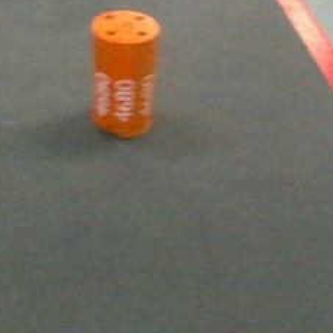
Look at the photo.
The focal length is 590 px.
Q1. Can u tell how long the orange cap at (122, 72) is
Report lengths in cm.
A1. roughly 9.0cm

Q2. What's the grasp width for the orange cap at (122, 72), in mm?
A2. roughly 43mm

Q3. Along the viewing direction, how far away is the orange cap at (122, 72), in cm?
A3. roughly 39.7cm

